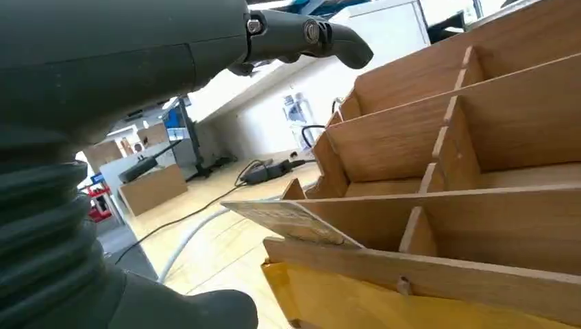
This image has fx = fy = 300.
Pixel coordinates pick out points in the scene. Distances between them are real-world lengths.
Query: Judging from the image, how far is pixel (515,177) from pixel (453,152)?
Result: The distance is about 0.049 metres.
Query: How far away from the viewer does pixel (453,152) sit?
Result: Pixel (453,152) sits about 0.160 metres away.
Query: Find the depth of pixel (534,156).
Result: I'd say 0.171 metres.
